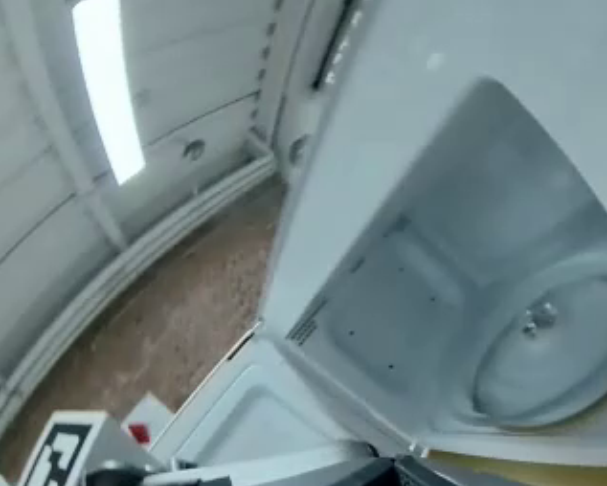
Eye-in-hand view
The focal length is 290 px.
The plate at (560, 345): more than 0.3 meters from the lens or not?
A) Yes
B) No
B
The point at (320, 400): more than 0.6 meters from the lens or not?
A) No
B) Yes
A
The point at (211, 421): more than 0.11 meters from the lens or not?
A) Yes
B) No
A
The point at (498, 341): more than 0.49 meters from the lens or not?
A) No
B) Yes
A
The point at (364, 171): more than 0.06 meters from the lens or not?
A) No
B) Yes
B
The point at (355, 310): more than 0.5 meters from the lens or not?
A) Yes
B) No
B
